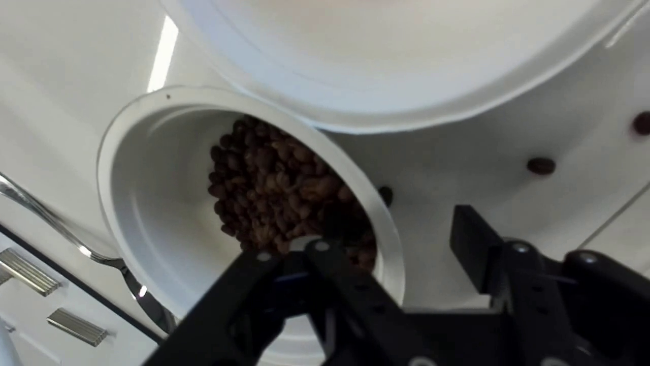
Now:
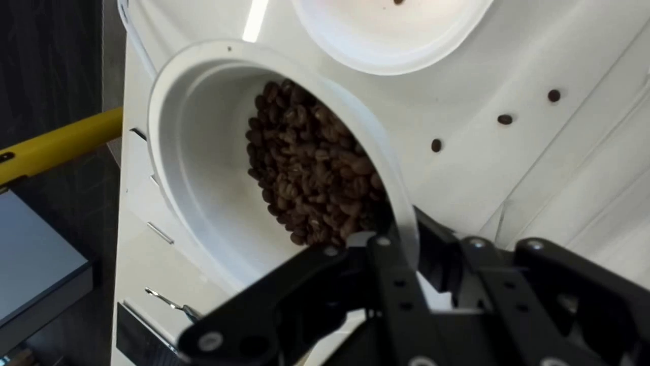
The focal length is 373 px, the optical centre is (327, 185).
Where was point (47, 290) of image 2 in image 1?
out of view
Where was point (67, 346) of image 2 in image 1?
out of view
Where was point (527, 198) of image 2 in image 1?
hidden
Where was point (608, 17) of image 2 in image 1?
out of view
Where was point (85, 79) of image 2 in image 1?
out of view
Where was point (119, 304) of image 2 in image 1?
out of view
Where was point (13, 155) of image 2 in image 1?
out of view
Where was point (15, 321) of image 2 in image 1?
out of view
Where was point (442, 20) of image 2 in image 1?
out of view
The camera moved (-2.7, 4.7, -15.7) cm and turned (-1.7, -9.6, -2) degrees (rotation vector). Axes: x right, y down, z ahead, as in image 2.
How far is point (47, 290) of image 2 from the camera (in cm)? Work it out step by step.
Same point in image 1: out of view, so can't triangulate
Depth ≈ 254.8 cm
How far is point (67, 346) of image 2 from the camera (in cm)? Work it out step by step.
Same point in image 1: out of view, so can't triangulate
Depth ≈ 415.8 cm
